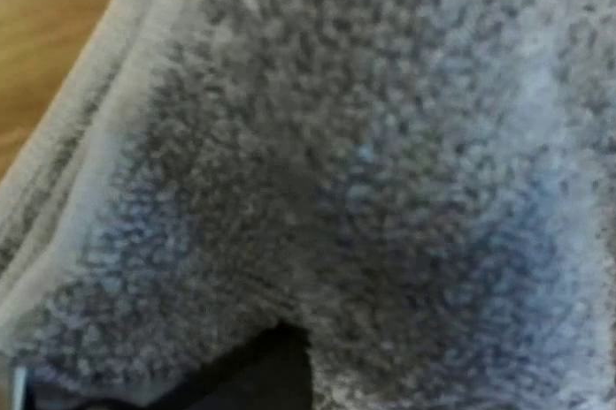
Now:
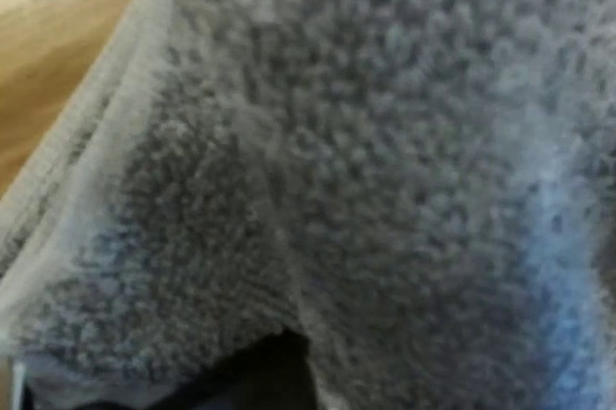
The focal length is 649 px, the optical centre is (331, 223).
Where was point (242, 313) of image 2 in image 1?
moved
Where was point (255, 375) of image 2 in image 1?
on the gripper
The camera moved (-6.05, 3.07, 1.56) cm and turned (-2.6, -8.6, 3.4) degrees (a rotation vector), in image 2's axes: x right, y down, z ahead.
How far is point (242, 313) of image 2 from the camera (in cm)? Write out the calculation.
Match in image 1: it moved, so can't triangulate
Depth: about 12.9 cm
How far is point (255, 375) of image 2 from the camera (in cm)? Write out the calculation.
Match in image 1: it moves with the camera, so can't triangulate
Depth: about 11.8 cm
